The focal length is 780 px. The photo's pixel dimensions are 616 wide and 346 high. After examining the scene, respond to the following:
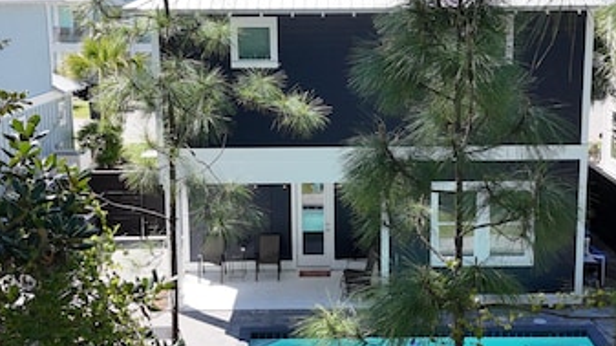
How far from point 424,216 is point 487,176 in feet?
1.81

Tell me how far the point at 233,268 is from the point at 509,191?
10.3 m

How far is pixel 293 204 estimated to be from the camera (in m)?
15.3

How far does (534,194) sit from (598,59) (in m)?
12.9

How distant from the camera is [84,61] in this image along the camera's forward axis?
2814 centimetres

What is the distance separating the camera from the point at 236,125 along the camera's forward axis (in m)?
13.7

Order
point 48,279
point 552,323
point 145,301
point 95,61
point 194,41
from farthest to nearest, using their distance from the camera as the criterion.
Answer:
point 95,61 → point 552,323 → point 194,41 → point 145,301 → point 48,279

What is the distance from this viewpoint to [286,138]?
45.2 ft

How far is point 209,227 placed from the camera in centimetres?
1200

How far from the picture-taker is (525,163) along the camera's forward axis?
5.65 metres

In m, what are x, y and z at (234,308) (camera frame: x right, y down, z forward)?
(-1.24, 2.32, 13.47)

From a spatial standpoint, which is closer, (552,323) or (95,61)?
(552,323)

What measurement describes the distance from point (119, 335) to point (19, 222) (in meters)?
0.68

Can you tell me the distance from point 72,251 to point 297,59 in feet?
35.6

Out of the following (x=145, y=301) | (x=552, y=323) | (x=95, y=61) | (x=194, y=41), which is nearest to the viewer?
(x=145, y=301)

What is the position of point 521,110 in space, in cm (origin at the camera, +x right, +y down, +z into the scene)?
(155, -45, 555)

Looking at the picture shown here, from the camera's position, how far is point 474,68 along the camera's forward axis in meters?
5.18

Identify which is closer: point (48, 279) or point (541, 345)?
point (48, 279)

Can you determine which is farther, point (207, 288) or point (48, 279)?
point (207, 288)

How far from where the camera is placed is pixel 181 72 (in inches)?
357

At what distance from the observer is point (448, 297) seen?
5304 mm

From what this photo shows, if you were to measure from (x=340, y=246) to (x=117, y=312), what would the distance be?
12277 mm

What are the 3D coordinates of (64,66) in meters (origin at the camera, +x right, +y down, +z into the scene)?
(-9.94, -4.35, 32.30)
